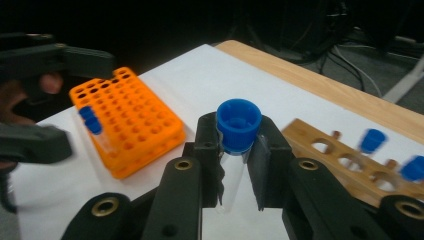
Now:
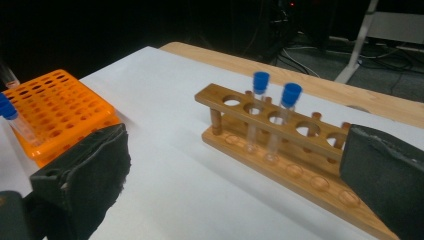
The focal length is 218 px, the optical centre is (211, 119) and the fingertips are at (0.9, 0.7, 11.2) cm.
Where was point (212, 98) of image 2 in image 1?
[300, 140]
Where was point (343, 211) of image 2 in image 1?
out of view
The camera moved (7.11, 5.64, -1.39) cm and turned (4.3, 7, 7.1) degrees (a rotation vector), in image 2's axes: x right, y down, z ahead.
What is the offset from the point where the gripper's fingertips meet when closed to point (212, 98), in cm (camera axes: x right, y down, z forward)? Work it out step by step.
Same point in image 1: (300, 140)
Lens distortion: small
With the camera's turn undone = (300, 140) rotated by (-4.3, -7, -7.1) degrees = (274, 146)
Shift in x = 274 - 212 = 62 px
Pixels from centre = 274 - 211 = 63 px
Depth = (focal length × move right - pixels from centre × move ahead) / shift = (218 × 7.11 - 63 × (-1.39)) / 62 = (1549.98 - (-87.57)) / 62 = 1637.55 / 62 = 26.4 cm
Right of the camera = (x - centre x) × depth / focal length = (212 - 211) × 26.4 / 218 = 0.1 cm
Down from the camera = (y - centre y) × depth / focal length = (98 - 119) × 26.4 / 218 = -2.5 cm
From the fingertips = (right, down, depth) - fingertips = (0.1, -2.5, 26.4) - (0.9, 0.7, 11.2) = (-0.8, -3.2, 15.2) cm
If I closed now, would that point be between the fingertips? no
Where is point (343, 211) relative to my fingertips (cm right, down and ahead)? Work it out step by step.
Same point in image 1: out of view, so can't triangulate
Depth by eye ≈ 21.9 cm
Right of the camera ≈ 13.4 cm
Down from the camera ≈ 9.3 cm
From the fingertips = (right, down, depth) - fingertips = (13.4, 9.3, 21.9) - (0.9, 0.7, 11.2) = (12.5, 8.6, 10.7) cm
If I closed now, would that point be between the fingertips? no
